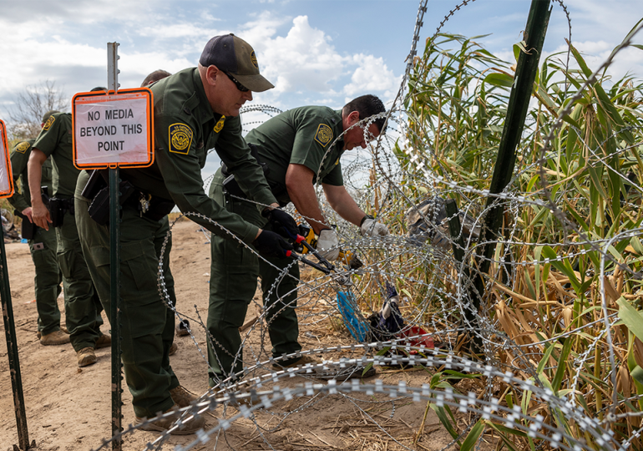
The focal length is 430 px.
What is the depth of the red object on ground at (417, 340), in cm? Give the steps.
Endpoints: (413, 325), (432, 348)
Actual size ~ 17.9 cm
Size in pixels = sqrt((432 - 413)**2 + (348 - 325)**2) = 30 px
Depth = focal length * actual size / size in pixels = 430 * 17.9 / 30 = 256.6 cm
